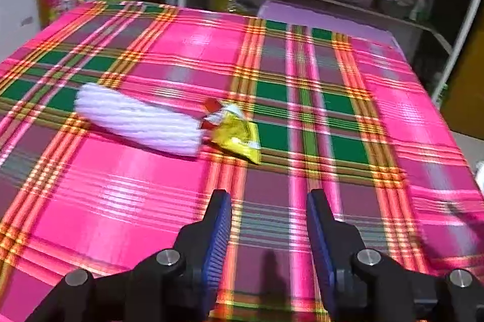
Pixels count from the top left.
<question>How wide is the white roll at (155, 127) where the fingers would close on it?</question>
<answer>3.1 centimetres</answer>
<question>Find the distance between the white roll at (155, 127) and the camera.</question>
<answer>22.9 centimetres</answer>
